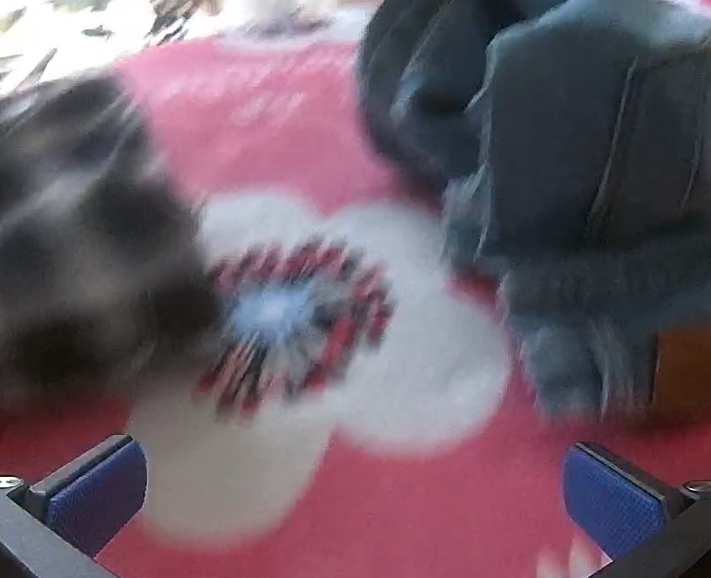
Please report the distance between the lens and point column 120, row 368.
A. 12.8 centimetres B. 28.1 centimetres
B
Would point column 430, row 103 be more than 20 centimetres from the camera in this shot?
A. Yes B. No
A
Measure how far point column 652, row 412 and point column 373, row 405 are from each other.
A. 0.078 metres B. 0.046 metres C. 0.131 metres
C
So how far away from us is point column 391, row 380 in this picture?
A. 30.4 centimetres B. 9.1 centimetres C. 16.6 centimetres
A
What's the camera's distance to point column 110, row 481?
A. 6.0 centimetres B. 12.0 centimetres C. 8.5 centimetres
B
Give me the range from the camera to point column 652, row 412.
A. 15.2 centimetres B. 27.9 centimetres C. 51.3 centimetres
B
